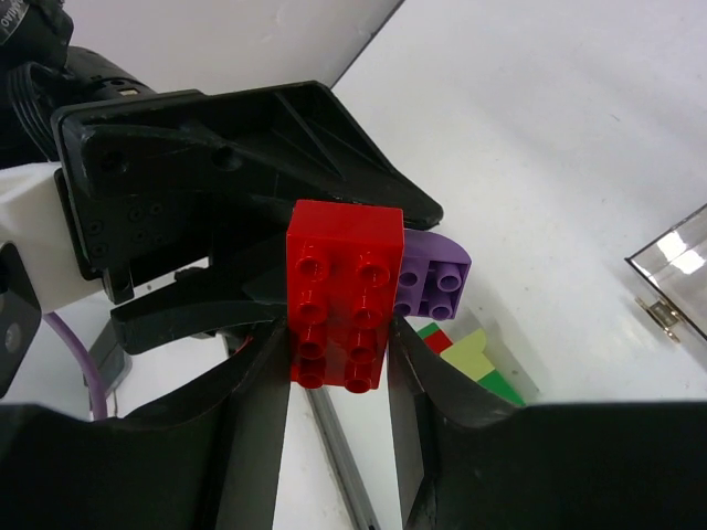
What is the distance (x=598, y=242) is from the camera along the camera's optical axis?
37.9 cm

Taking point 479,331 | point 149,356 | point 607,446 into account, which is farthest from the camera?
point 149,356

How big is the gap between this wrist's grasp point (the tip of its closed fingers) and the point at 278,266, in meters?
0.060

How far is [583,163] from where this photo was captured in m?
0.405

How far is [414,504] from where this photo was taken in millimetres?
78

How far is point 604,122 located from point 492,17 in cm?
21.9

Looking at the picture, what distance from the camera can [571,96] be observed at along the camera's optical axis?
431 mm

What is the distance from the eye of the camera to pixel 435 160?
52.3 cm

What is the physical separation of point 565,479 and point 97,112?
149 millimetres

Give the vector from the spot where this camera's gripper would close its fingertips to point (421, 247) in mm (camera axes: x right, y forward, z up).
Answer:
(28, 2, 26)

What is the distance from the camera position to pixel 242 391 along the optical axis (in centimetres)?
8.3

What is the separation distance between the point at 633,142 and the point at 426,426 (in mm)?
416

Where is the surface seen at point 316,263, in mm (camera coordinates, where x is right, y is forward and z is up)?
(-11, 122, 1)

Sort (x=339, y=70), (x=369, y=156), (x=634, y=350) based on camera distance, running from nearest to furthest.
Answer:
1. (x=369, y=156)
2. (x=634, y=350)
3. (x=339, y=70)

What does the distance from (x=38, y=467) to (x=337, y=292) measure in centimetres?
9.5

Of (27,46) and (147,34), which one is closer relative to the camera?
(27,46)

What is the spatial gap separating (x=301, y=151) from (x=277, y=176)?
25mm

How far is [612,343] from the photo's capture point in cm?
35.2

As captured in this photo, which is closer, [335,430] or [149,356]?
[335,430]

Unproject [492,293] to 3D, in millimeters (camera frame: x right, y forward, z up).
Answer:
(135, 431, -25)

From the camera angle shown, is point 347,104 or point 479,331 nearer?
point 479,331

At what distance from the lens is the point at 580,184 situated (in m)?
0.402

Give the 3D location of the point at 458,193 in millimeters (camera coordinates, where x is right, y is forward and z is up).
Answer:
(115, 488, 83)

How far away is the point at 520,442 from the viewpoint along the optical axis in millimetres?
36

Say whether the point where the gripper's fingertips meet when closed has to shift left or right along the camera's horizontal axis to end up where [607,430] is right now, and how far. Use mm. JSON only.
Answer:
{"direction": "right", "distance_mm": 24}

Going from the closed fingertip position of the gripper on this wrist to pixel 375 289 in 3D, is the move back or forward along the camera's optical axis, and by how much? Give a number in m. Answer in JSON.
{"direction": "back", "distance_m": 0.024}
